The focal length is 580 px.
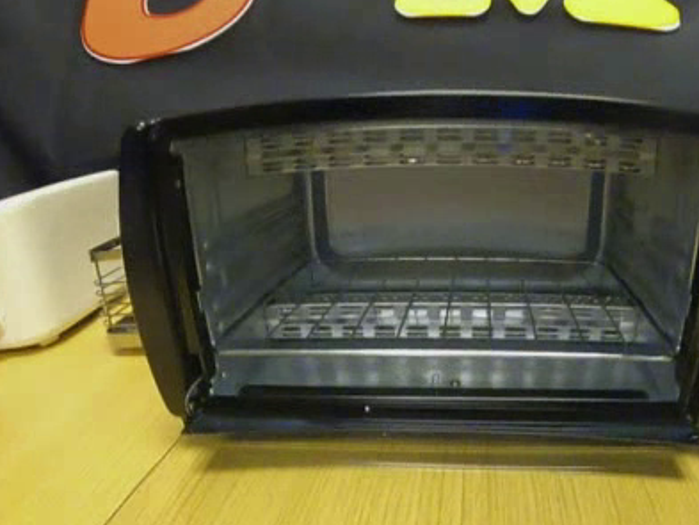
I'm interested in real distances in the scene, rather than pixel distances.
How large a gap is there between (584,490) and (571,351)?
7.7 centimetres

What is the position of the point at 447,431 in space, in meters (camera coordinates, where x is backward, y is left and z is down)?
(-0.253, -0.045, 0.090)

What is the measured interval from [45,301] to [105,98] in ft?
1.189

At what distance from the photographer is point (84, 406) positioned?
14.04 inches

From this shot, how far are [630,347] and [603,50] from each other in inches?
19.12

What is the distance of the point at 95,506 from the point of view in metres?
0.245

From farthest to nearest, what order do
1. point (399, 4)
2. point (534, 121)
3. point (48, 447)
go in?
point (399, 4), point (48, 447), point (534, 121)

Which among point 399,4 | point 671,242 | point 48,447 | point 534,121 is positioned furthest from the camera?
point 399,4

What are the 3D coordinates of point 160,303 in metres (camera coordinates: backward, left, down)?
(-0.270, 0.093, 0.018)

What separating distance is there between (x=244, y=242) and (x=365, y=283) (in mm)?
110

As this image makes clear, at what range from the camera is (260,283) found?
0.356 metres

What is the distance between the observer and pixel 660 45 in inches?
22.06

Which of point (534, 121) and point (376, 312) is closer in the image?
point (534, 121)

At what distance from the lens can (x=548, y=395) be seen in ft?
0.828

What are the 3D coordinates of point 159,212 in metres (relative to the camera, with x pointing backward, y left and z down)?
(-0.260, 0.090, -0.031)

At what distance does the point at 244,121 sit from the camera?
245 millimetres

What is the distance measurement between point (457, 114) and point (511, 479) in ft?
0.614

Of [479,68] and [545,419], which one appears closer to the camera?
[545,419]

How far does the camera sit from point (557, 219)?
446 mm

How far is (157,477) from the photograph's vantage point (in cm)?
26.7

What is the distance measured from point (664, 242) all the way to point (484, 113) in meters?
0.135

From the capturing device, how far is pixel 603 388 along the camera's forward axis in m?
0.249

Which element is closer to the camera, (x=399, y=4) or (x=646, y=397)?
(x=646, y=397)
